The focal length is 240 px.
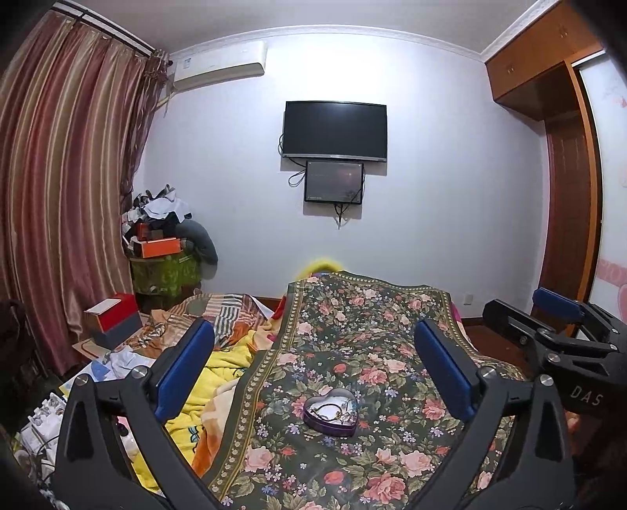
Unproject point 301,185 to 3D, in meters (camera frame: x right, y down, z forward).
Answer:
(-0.093, -0.486, 1.690)

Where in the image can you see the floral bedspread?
[352, 337]

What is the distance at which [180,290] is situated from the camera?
1483 millimetres

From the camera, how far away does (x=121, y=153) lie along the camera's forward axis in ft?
4.396

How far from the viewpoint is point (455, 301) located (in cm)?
177.1

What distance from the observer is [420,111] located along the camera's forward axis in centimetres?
150.3

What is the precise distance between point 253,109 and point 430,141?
4.557ft

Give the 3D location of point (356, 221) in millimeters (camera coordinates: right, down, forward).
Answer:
(297, -229, 1709)

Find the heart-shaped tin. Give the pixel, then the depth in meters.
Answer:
(331, 416), 0.353 meters

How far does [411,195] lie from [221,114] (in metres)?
1.628

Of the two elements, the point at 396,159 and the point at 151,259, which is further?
the point at 396,159

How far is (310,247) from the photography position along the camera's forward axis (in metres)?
1.776

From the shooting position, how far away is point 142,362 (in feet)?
1.955

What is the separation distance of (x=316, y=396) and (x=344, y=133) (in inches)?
62.82

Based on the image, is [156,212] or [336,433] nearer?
[336,433]

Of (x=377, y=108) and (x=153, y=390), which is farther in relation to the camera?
(x=377, y=108)

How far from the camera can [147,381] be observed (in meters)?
0.064

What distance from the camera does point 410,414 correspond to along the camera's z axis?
1.217 feet

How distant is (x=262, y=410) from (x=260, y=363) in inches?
6.50
